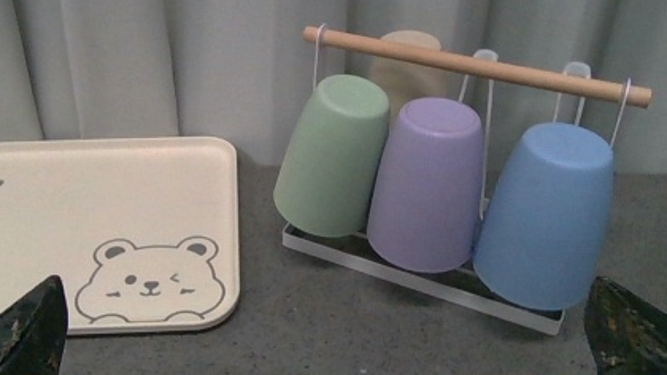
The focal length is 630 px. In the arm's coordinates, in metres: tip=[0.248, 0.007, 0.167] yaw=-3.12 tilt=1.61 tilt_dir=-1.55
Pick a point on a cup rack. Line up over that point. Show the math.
Cup rack: pixel (439, 57)
Spot straight below the gripper: below the image
Offset right in the image: about 0.123 m
Offset up in the image: about 0.376 m
Image right, in the arm's axes = (cos(yaw), sin(yaw)) = (cos(-3.12), sin(-3.12)) = (-1.000, -0.022)
Image up, in the arm's axes = (-sin(yaw), cos(yaw)) = (0.022, -1.000)
Move = offset right * image right + offset up * image up = 0.123 * (-1.000, -0.022) + 0.376 * (0.022, -1.000) = (-0.115, -0.379) m
Target = tip + move = (0.248, 0.007) + (-0.115, -0.379) = (0.133, -0.372) m
Distance to move = sqrt((-0.115)^2 + (-0.379)^2) = 0.396 m
Lined up to begin with (within 0.02 m)? 0.396 >= 0.02, so no
